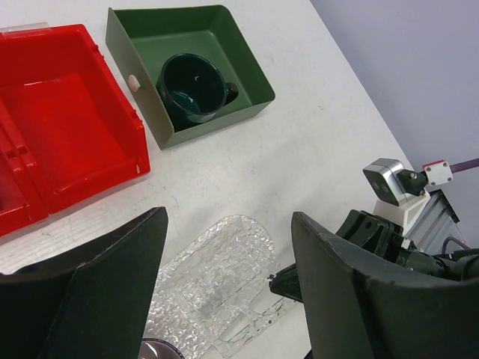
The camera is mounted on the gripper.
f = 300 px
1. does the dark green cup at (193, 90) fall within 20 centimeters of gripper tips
no
